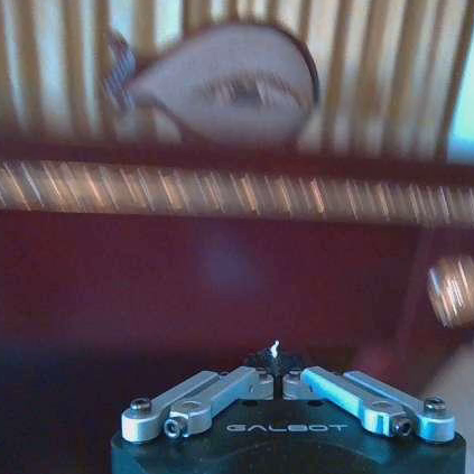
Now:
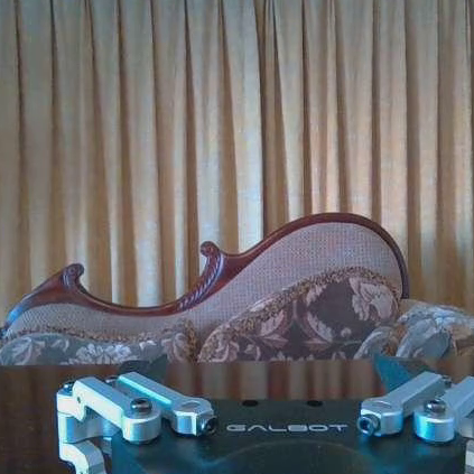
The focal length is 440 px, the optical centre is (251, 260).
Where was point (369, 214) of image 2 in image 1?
[295, 30]
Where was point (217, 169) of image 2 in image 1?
out of view
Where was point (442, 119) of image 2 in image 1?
out of view
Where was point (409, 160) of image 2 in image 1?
out of view
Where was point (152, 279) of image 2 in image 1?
[58, 78]
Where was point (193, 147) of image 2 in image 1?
out of view
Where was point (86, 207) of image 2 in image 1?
out of view
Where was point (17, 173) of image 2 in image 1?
out of view
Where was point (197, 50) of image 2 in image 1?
out of view
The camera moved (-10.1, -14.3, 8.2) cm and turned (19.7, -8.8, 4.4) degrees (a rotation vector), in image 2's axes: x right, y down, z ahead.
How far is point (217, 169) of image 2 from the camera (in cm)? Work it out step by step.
In image 1: out of view, so can't triangulate
Estimated depth ≈ 230.8 cm
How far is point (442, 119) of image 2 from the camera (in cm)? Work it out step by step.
In image 1: out of view, so can't triangulate
Estimated depth ≈ 235.4 cm
